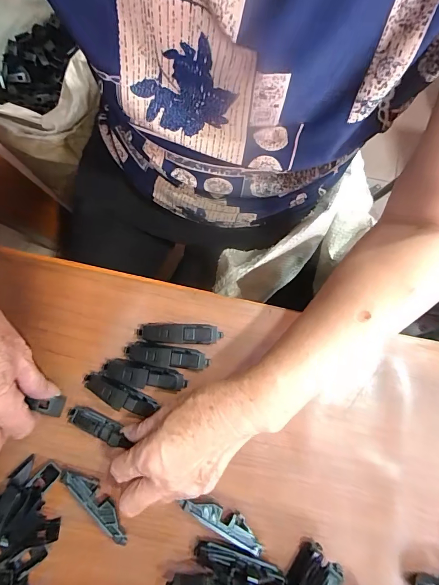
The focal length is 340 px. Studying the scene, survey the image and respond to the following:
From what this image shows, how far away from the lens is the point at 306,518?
33.3cm

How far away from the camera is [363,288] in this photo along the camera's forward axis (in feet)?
0.872

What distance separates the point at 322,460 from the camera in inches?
13.44

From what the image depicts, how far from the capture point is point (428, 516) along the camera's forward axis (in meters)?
0.333

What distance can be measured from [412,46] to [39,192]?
0.682 m

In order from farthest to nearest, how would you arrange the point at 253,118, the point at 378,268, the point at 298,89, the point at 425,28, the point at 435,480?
1. the point at 435,480
2. the point at 378,268
3. the point at 253,118
4. the point at 298,89
5. the point at 425,28

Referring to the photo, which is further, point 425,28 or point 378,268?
point 378,268

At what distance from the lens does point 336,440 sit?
0.346 metres

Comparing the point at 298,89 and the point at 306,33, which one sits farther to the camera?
the point at 298,89

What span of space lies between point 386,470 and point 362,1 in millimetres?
361

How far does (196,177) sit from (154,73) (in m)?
0.111

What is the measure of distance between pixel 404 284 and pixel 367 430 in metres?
0.168

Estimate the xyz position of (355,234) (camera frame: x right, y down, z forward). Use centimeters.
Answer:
(18.8, -8.2, 48.2)

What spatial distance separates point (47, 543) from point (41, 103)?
28.09 inches

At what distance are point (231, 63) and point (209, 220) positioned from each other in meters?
0.227

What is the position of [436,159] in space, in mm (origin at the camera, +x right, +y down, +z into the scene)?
(148, -92, 237)

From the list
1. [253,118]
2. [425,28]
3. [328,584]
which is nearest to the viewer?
[425,28]

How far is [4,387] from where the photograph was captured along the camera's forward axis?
0.848 feet

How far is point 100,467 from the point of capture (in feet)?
1.083

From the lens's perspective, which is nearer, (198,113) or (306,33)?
(306,33)

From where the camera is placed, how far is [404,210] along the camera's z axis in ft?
0.863

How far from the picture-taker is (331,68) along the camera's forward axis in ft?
0.640

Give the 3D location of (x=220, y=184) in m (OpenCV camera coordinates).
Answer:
(0.000, -0.111, 0.343)
